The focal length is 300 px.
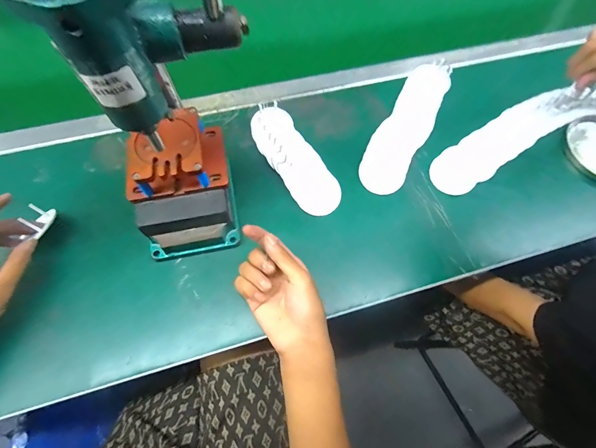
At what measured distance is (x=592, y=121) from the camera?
485mm

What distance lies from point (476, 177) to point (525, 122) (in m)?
0.14

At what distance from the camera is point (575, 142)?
0.47 metres

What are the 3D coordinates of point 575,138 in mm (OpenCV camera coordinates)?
(432, -133, 474)

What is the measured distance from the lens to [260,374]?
1.339 feet

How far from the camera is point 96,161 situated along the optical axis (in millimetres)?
441

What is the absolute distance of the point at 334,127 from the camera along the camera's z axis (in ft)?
1.54

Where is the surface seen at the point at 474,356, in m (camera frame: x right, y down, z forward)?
(0.334, 0.251, 0.577)

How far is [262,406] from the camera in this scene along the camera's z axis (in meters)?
0.39

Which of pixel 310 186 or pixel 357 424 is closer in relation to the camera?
pixel 310 186

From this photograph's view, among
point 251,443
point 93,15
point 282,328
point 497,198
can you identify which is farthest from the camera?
point 497,198

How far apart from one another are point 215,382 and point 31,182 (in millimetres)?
371

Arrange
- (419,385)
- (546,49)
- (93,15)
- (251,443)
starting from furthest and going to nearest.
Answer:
1. (419,385)
2. (546,49)
3. (251,443)
4. (93,15)

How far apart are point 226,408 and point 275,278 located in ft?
0.64

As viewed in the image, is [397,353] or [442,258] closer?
[442,258]

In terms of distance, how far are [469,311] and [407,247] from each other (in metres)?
0.26

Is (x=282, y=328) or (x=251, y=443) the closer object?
(x=282, y=328)

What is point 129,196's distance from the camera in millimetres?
334

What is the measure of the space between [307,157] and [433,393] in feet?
3.42

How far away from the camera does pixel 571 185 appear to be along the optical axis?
1.447 feet

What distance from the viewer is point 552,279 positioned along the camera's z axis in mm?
552

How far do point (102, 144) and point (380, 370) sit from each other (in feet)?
3.83

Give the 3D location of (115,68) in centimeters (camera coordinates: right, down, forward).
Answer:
(-11.8, -10.0, 19.6)
